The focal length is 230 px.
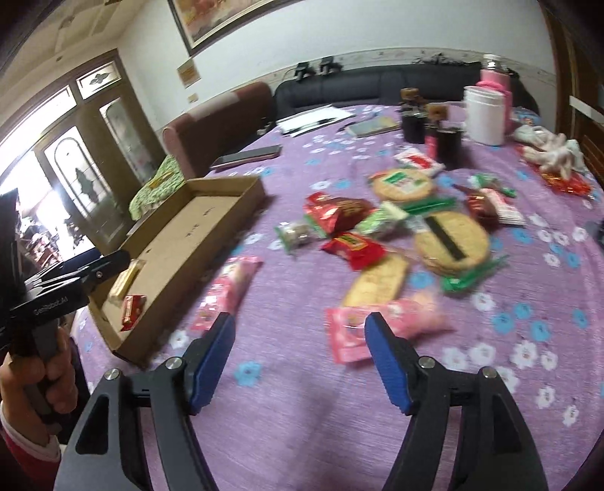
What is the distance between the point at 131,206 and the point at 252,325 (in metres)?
2.718

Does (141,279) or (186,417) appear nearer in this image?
(186,417)

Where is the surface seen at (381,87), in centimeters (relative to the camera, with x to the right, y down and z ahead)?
(49.0, -100.6, 107.5)

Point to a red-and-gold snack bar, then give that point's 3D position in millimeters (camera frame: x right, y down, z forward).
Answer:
(133, 311), at (-209, 72, 230)

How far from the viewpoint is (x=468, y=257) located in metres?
0.158

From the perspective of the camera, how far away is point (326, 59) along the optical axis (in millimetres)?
1203

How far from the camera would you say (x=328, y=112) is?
602 mm

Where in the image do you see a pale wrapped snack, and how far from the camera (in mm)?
(127, 280), 286 mm

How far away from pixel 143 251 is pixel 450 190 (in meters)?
0.493

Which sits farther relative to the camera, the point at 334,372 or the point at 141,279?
the point at 141,279

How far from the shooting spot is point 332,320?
157 mm

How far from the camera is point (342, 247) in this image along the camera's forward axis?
20.6 cm

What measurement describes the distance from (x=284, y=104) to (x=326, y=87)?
0.348 metres

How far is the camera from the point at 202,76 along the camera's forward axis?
5.569ft

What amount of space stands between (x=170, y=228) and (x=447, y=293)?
16.54 inches

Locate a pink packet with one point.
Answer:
(350, 332)

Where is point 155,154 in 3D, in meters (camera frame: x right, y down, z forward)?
(-2.098, -1.435, 2.656)

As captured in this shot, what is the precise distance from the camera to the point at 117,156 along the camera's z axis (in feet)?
7.047

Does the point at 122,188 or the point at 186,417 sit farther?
the point at 122,188

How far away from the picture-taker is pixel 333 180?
325mm
